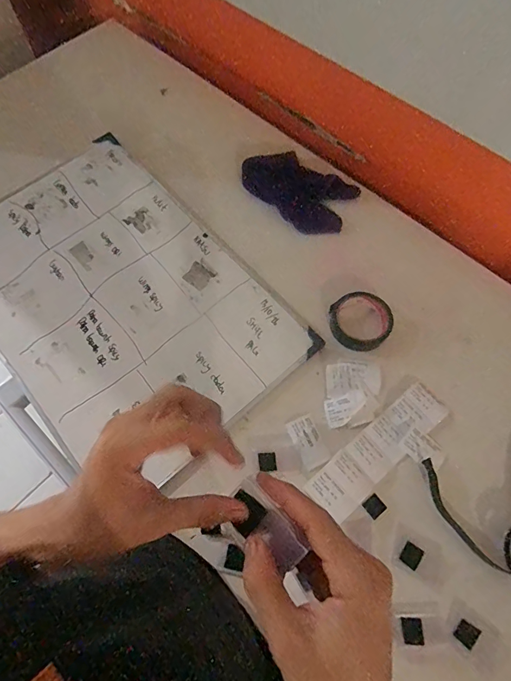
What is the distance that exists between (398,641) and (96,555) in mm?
413

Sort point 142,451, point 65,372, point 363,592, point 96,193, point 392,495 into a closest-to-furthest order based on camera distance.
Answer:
1. point 363,592
2. point 142,451
3. point 392,495
4. point 65,372
5. point 96,193

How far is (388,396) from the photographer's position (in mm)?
604

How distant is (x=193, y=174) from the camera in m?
0.780

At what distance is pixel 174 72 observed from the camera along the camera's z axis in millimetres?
865

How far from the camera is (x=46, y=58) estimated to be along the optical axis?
87.1cm

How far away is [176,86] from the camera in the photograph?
0.855m

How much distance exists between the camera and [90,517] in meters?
0.259

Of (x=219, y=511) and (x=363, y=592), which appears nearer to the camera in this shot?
(x=363, y=592)

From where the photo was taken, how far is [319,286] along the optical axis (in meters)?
0.714

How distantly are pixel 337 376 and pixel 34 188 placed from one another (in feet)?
2.044

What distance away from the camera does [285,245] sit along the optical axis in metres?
0.726

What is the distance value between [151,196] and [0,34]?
48.8 centimetres

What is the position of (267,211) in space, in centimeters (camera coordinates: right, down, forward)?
(2.1, -23.4, 73.6)

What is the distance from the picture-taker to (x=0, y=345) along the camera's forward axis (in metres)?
0.625

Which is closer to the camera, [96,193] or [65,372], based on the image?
[65,372]

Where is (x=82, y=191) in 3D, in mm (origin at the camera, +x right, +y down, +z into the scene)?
(-314, -271, 735)

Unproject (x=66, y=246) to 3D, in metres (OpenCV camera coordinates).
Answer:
(-0.320, -0.159, 0.687)

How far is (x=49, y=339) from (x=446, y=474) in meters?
0.614

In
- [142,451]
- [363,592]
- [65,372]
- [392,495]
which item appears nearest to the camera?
[363,592]

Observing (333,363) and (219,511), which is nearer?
(219,511)

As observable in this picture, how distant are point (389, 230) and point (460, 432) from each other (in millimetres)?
351

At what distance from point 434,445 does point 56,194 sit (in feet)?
2.482
